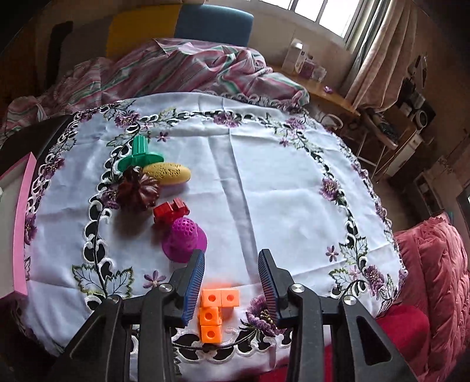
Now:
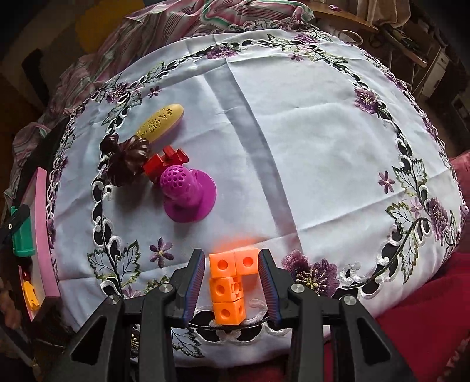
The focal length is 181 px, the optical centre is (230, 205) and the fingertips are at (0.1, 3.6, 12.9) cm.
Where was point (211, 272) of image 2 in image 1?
[202, 302]
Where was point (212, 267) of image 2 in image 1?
[203, 299]
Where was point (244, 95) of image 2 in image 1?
[238, 170]
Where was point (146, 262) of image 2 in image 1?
[139, 288]
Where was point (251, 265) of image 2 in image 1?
[232, 300]
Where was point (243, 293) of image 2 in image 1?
[222, 322]
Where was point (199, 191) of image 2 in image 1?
[197, 241]
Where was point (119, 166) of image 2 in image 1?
[131, 195]
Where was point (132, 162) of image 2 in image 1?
[146, 196]
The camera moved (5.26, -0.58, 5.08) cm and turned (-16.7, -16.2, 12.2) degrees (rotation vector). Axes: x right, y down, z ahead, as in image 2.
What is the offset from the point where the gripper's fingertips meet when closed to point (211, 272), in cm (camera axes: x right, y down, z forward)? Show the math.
Same point in image 1: (202, 302)
Lens distortion: large, but it has little effect on this depth
With the camera's turn undone = (202, 302) rotated by (16.7, 16.2, -12.2) degrees = (268, 241)
Disparity in x = 268 − 211 = 57 px
Pixels from centre = 268 − 230 = 38 px
Depth = (focal length × move right − pixels from centre × move ahead) ÷ disparity = (181 × 5.26 − 38 × 5.08) ÷ 57 = (952.06 − 193.04) ÷ 57 = 759.02 ÷ 57 = 13.3 cm
Right of the camera ≈ -1.5 cm
Down from the camera ≈ 5.2 cm
From the fingertips = (right, down, depth) − fingertips = (-1.5, 5.2, 13.3) − (0.1, 3.6, 12.9) = (-1.6, 1.6, 0.4) cm
Between the fingers? maybe
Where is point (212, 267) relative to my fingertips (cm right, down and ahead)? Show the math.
Same point in image 1: (203, 299)
Lens distortion: large, but it has little effect on this depth
With the camera's turn undone = (203, 299) rotated by (16.7, 16.2, -12.2) degrees = (268, 238)
Disparity in x = 268 − 212 = 56 px
Pixels from centre = 268 − 230 = 38 px
Depth = (focal length × move right − pixels from centre × move ahead) ÷ disparity = (181 × 5.26 − 38 × 5.08) ÷ 56 = (952.06 − 193.04) ÷ 56 = 759.02 ÷ 56 = 13.6 cm
Right of the camera ≈ -1.5 cm
Down from the camera ≈ 4.9 cm
From the fingertips = (right, down, depth) − fingertips = (-1.5, 4.9, 13.6) − (0.1, 3.6, 12.9) = (-1.6, 1.3, 0.7) cm
Between the fingers? maybe
